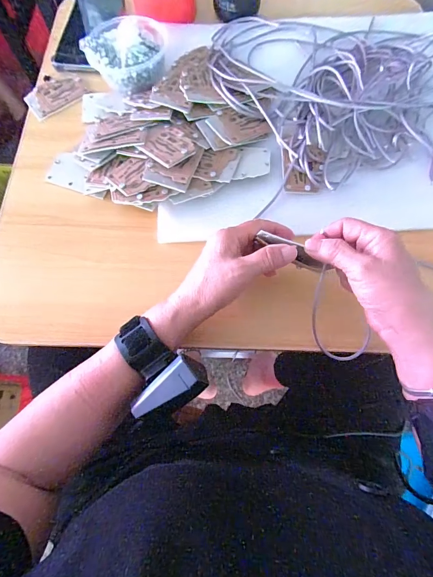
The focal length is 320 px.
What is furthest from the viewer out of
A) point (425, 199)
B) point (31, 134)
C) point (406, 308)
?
point (31, 134)

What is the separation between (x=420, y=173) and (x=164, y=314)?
36.2 centimetres

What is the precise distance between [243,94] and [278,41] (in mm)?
138

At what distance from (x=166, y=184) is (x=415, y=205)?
29.8cm

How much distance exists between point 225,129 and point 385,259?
0.257 meters

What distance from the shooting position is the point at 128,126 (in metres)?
0.397

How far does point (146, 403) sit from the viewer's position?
27.5 centimetres

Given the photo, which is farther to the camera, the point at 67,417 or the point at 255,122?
the point at 255,122

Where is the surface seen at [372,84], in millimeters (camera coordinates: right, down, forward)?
(208, -272, 420)

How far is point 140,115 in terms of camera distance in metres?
0.400

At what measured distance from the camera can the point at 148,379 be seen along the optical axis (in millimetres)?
284

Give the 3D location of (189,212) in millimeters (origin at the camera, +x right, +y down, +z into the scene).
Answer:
(-33, -92, 385)

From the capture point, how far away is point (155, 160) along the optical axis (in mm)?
368

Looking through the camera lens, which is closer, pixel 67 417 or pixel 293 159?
pixel 67 417

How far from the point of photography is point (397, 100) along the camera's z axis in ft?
1.377

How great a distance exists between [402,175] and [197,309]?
31.6 centimetres

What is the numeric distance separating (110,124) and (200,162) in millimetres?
128

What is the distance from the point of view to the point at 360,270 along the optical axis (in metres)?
0.263

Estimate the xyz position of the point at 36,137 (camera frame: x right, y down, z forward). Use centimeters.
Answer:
(-24.7, -20.7, 43.2)

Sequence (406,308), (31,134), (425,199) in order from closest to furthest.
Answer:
(406,308)
(425,199)
(31,134)

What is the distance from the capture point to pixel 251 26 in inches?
19.11

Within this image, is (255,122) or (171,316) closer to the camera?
(171,316)

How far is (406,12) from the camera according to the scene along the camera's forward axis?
517 mm
